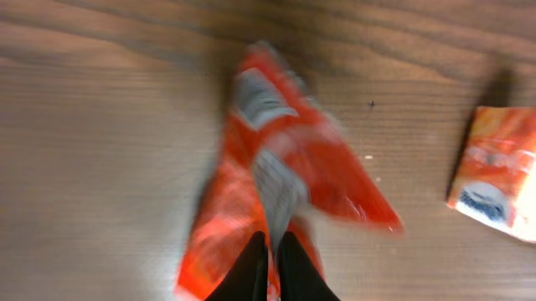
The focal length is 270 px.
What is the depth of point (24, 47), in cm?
15.1
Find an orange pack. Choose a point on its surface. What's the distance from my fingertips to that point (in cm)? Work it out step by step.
Where the fingertips would meet: at (267, 246), depth: about 9.5 cm
Orange pack: at (492, 196), depth: about 16.5 cm
Forward = object depth - fingertip depth = 16.5 - 9.5 = 7.0 cm
Right of the fingertips: about 13.7 cm
Down from the fingertips: about -0.6 cm
Straight-line distance = sqrt(forward^2 + right^2 + down^2) = sqrt(7.0^2 + 13.7^2 + (-0.6)^2) = 15.4 cm
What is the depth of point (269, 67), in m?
0.168
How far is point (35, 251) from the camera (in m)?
0.171
